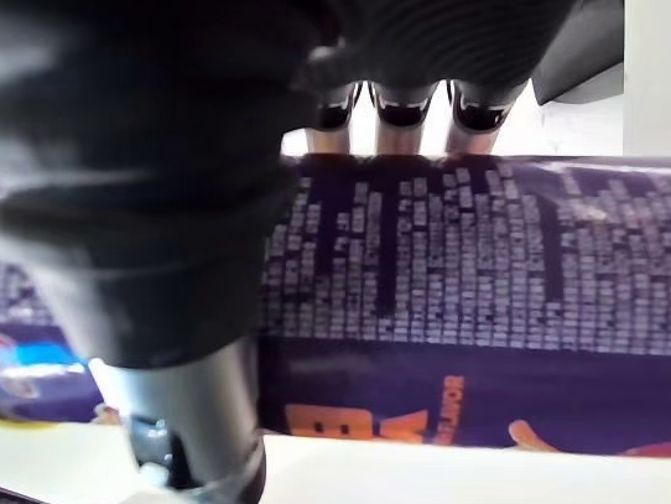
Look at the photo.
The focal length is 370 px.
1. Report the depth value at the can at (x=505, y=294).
0.077 m.
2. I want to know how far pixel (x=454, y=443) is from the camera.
0.085 m.
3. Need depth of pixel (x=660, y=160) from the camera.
0.094 m.
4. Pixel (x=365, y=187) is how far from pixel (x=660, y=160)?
0.074 m.
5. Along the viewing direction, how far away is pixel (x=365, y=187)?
0.090 m.
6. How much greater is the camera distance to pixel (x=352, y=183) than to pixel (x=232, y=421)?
0.020 m.
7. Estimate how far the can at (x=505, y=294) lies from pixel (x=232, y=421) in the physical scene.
0.060 m.
